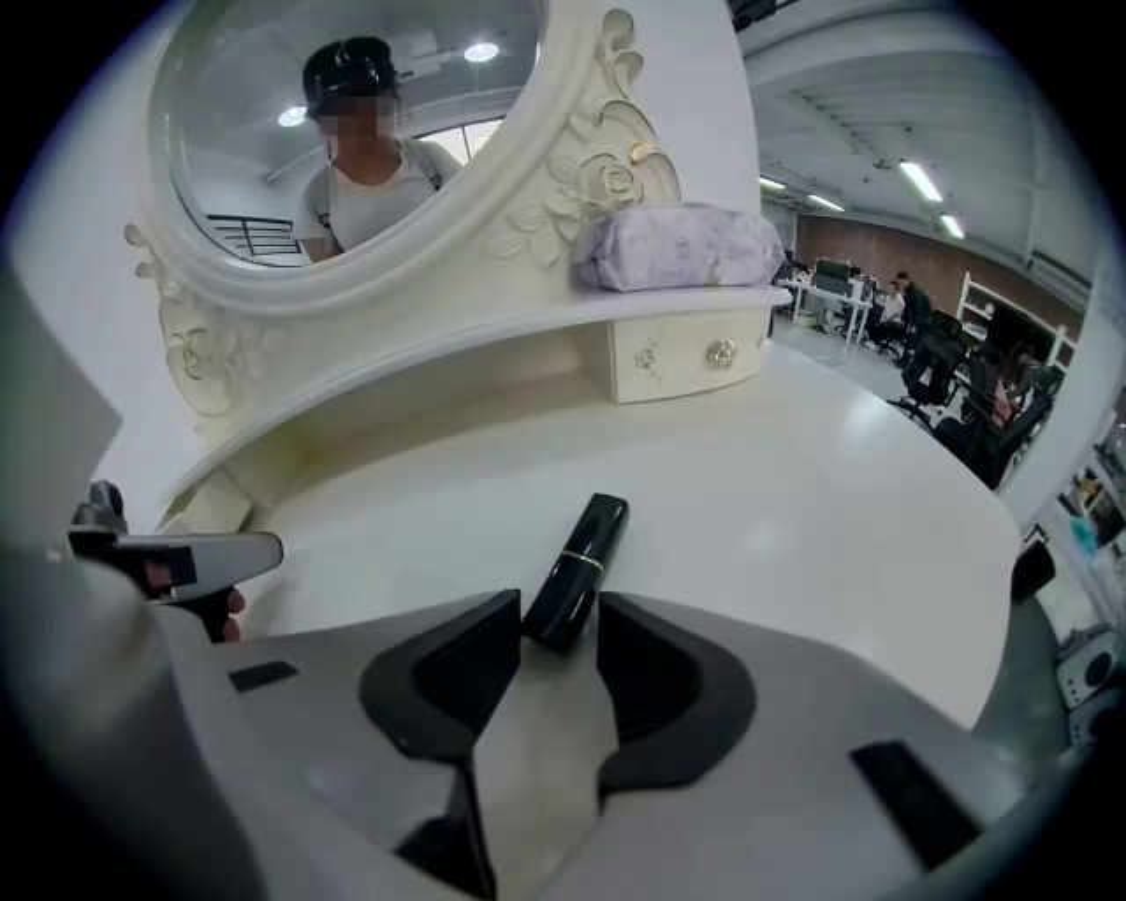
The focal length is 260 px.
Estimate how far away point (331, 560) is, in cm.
14.5
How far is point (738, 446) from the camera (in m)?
0.168
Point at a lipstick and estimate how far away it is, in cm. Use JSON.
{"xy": [576, 565], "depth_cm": 11.8}
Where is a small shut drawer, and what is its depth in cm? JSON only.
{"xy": [678, 361], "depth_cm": 19.6}
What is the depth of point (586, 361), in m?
0.262
